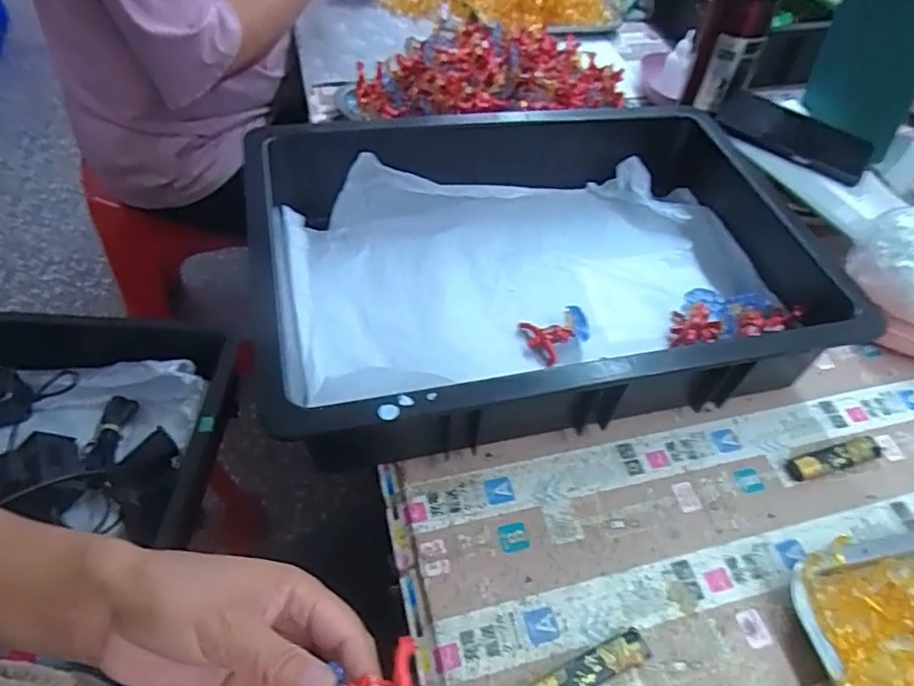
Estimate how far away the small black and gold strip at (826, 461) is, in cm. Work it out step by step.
Endpoints: (786, 474), (879, 444)
True span ≈ 7.7 cm
Apparent span = √((879 - 786)² + (474 - 444)²) = 98 px
Focal length ≈ 590 px
Depth = focal length × true span / apparent span = 590 × 7.7 / 98 = 46.4 cm
